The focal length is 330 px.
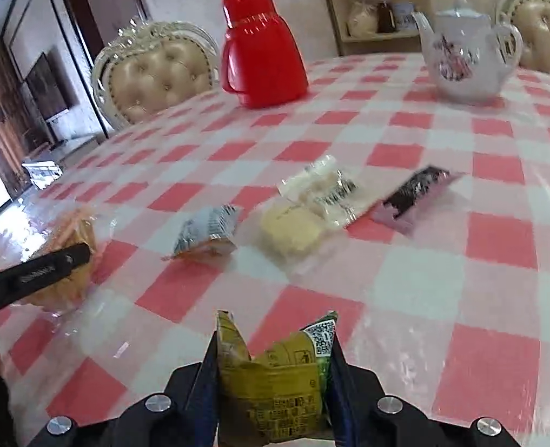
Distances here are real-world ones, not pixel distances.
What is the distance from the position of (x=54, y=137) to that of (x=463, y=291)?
4.782 meters

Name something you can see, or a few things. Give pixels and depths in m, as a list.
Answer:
- crumpled yellow-green snack packet [272, 398]: 0.087 m
- pale yellow cake [291, 230]: 0.240 m
- white packet [326, 189]: 0.274 m
- dark purple bar [415, 195]: 0.235 m
- silver-blue packet [208, 232]: 0.240 m

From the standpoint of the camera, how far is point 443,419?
0.122 metres

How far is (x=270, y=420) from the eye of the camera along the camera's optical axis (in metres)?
0.086

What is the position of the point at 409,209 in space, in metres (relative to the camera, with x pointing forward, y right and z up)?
(0.233, 0.099, 0.012)

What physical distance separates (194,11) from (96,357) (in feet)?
5.258

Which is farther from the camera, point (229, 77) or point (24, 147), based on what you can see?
point (24, 147)

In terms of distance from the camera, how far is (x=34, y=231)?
453mm

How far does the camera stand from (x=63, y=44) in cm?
220.9

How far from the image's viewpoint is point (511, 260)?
185 mm

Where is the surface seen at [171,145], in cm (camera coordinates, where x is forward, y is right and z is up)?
(55.8, -18.0, 13.9)

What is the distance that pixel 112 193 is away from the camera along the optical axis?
1.509 ft

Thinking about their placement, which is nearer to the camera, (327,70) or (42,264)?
(42,264)

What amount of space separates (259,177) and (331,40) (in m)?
1.018

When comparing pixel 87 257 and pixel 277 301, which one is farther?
pixel 87 257

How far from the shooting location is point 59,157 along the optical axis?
2.668 metres

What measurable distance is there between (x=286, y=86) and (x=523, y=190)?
1.458ft

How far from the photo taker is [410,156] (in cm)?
32.7
